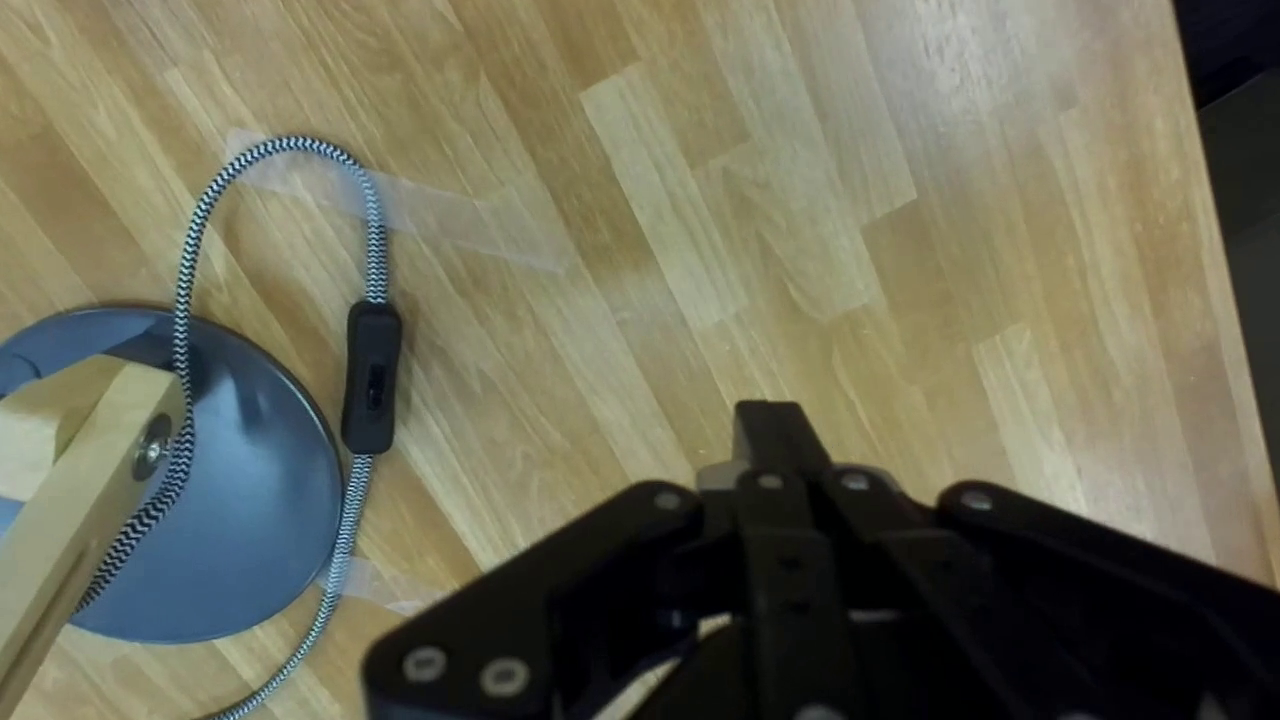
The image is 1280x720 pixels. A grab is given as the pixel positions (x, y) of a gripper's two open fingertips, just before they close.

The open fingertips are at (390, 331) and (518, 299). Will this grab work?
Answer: No

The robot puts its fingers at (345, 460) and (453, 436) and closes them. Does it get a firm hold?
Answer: No

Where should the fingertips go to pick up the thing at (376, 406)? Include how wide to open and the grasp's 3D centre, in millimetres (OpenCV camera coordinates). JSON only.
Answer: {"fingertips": [[311, 340], [443, 315]], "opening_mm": 51, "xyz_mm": [-102, -14, 286]}

